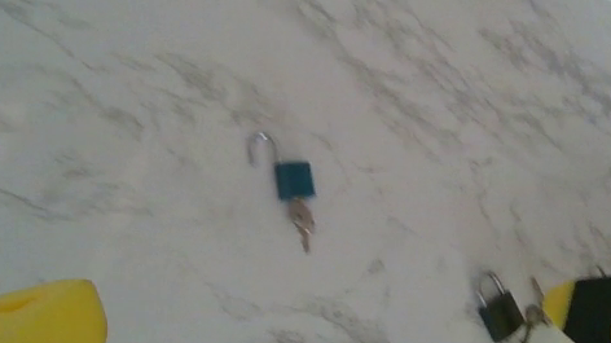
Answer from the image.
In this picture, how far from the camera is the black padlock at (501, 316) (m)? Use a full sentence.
The black padlock at (501, 316) is at a depth of 0.377 m.

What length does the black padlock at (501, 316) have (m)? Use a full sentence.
The span of the black padlock at (501, 316) along its longest direction is 0.047 m.

